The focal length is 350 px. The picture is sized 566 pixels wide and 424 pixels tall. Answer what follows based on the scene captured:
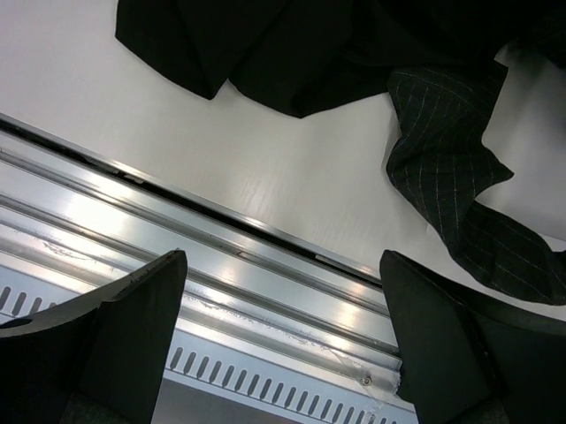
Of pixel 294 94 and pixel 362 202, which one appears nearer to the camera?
pixel 294 94

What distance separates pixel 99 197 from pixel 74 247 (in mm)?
42

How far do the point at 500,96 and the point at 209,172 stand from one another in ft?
0.87

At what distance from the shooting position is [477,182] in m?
0.24

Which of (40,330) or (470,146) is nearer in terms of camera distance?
(40,330)

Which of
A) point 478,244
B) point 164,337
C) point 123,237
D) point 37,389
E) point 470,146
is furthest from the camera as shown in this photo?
point 470,146

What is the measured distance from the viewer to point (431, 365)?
10.1 centimetres

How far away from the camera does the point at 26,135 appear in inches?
9.96

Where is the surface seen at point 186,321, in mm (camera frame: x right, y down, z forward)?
(-79, 83, 271)

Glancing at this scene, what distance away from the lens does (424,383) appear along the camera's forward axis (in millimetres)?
106

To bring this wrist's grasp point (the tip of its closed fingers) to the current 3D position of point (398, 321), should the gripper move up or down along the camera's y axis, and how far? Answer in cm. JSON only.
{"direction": "down", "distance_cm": 2.0}

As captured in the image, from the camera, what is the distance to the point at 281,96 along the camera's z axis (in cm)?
24.7

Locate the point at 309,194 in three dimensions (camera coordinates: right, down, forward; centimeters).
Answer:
(1.8, -1.7, 28.4)

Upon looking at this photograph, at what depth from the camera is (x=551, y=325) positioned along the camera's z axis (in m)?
0.07

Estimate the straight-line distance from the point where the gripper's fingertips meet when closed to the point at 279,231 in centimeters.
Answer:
13.3

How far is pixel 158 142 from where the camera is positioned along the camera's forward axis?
0.26 metres

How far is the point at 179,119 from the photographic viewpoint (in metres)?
0.27

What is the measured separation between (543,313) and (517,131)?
0.17 metres

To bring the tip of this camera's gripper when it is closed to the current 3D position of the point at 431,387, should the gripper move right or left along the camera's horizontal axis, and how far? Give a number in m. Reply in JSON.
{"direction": "right", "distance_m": 0.044}

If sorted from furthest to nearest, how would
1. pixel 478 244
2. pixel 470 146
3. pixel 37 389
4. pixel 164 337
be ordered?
1. pixel 470 146
2. pixel 478 244
3. pixel 164 337
4. pixel 37 389

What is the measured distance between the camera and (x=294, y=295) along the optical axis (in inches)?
11.24

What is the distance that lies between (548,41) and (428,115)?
91 mm

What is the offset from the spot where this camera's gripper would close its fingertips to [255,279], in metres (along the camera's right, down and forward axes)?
(-0.024, 0.032, 0.130)

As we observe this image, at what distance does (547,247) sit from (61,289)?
0.32 m

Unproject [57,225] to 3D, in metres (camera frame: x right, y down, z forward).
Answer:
(-0.170, 0.007, 0.254)
